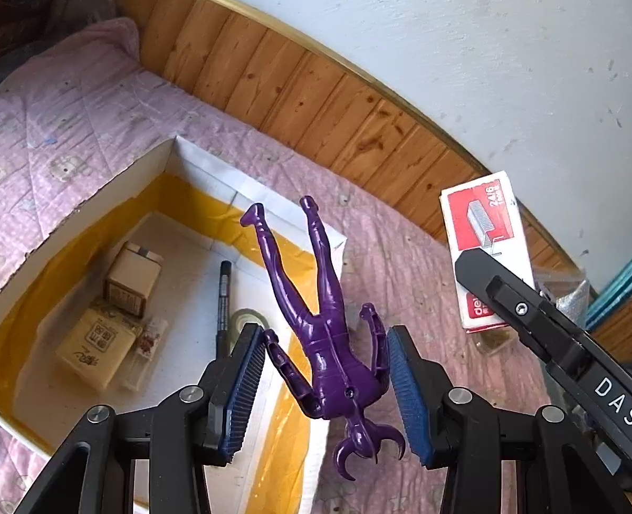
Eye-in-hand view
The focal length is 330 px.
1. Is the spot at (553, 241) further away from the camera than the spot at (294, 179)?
Yep
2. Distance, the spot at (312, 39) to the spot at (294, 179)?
It comes to 0.290 metres.
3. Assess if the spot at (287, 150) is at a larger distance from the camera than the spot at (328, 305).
Yep
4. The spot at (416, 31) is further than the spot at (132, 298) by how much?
It's 0.236 metres farther away.
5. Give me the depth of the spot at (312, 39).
I'd estimate 0.538 metres.
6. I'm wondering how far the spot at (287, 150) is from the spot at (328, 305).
Approximately 0.592 metres.
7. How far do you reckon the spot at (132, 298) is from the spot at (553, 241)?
About 0.993 metres apart.
